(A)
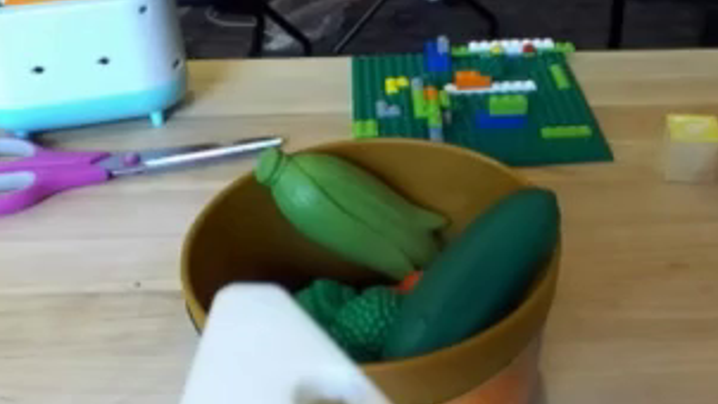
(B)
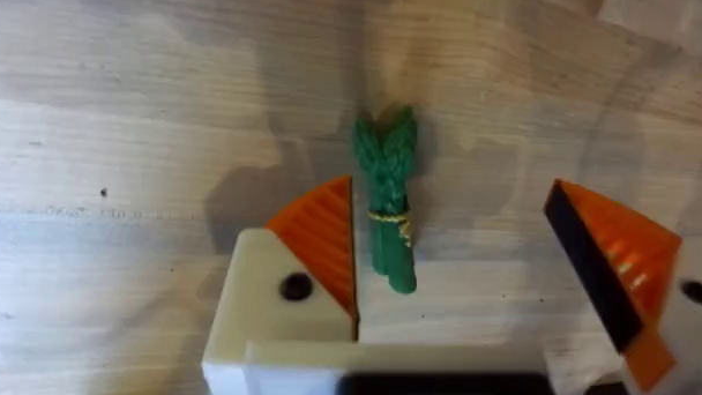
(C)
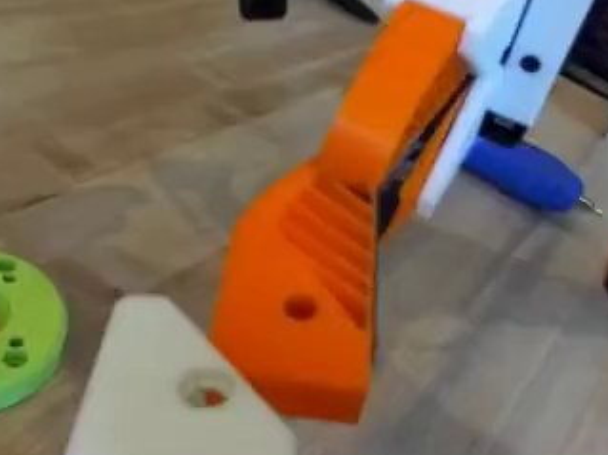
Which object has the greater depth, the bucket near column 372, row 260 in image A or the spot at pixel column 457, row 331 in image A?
the bucket near column 372, row 260 in image A
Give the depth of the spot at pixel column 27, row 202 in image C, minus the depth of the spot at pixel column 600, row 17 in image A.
-2360mm
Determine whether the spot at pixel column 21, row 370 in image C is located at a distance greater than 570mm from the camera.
no
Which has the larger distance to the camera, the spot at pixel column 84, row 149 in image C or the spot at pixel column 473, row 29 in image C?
the spot at pixel column 84, row 149 in image C
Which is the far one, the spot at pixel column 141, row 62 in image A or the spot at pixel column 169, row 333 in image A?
the spot at pixel column 141, row 62 in image A
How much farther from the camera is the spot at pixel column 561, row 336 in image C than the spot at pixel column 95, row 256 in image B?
282mm
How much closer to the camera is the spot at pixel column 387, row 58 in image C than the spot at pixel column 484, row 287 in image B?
101mm
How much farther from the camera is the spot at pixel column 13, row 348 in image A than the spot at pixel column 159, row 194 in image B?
242mm
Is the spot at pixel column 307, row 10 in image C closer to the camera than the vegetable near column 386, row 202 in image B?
no
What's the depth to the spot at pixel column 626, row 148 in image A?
553mm
